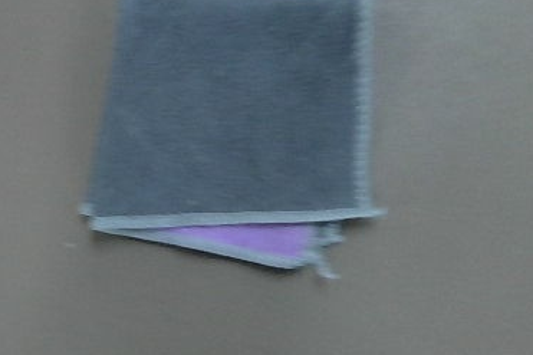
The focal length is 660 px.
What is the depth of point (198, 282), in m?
0.325
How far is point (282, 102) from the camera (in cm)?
34.3
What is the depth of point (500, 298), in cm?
30.5
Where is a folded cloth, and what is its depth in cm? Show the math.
Position in the image: (232, 120)
Edge pixels: (107, 91), (369, 142)
Span in pixels = √((369 - 107)² + (142 - 91)²) = 267 px
Actual span ≈ 13.9 cm
Distance from the camera = focal length × actual span / span in pixels = 660 × 13.9 / 267 = 34.4 cm
